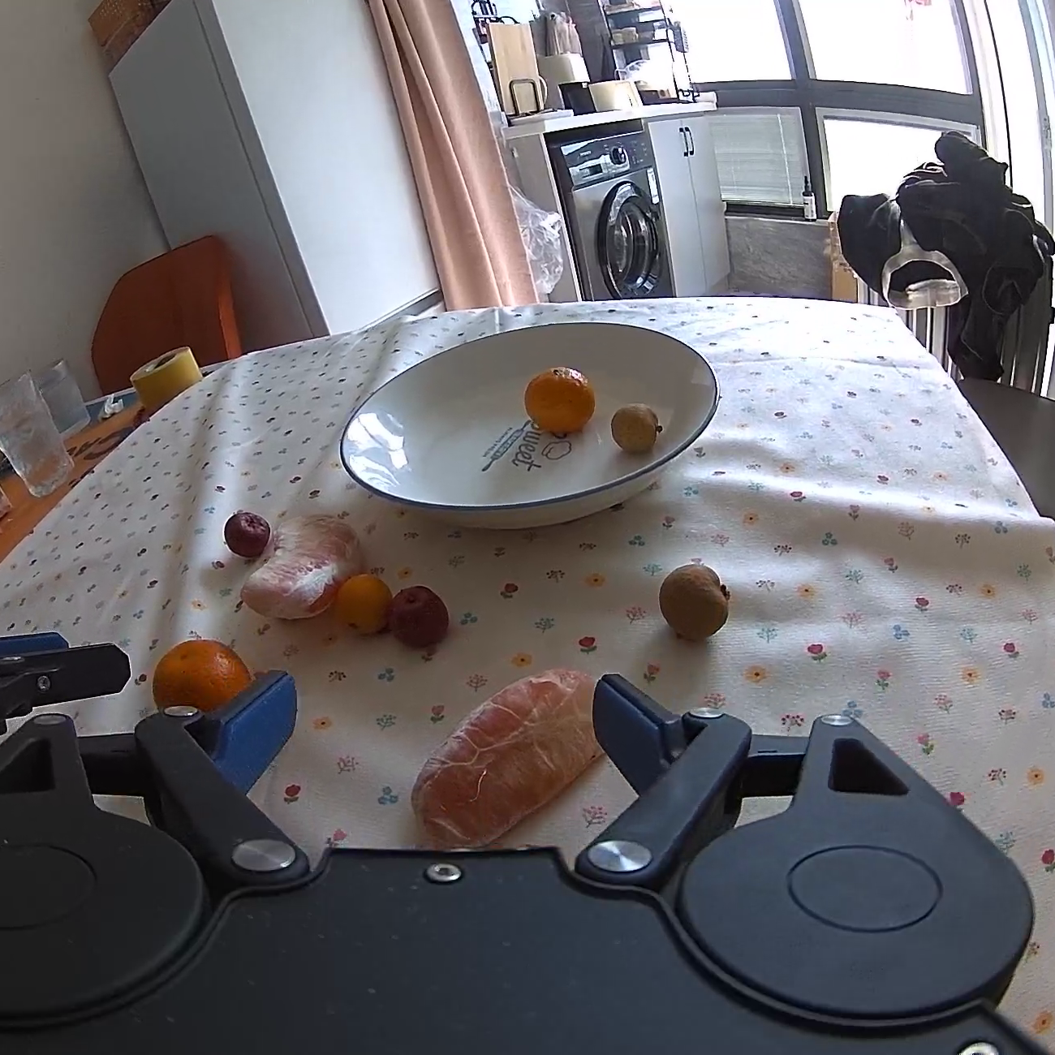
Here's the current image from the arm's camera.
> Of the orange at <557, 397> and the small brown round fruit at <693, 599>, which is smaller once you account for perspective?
the small brown round fruit
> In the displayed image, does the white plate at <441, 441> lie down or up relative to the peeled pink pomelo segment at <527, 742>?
up
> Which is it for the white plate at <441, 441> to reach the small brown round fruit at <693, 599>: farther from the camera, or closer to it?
closer
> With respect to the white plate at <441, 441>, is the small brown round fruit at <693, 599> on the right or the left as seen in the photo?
right
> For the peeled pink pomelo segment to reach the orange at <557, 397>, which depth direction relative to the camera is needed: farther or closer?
farther
